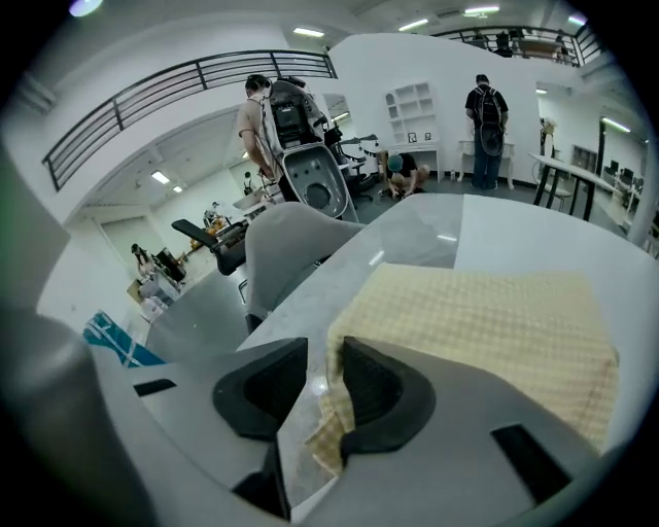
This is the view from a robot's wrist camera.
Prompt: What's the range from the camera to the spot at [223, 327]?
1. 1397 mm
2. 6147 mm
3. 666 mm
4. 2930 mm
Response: 1

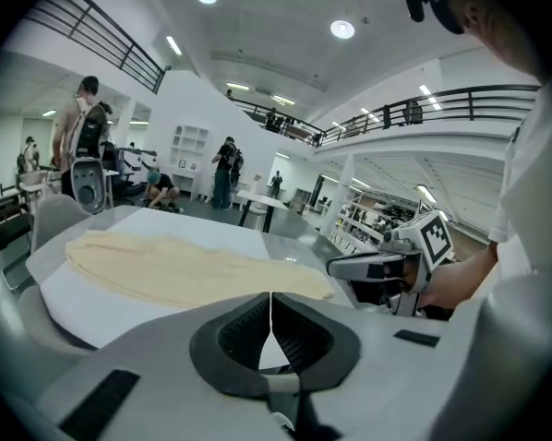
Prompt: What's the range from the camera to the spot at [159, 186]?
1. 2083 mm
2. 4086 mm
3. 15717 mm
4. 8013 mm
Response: 1

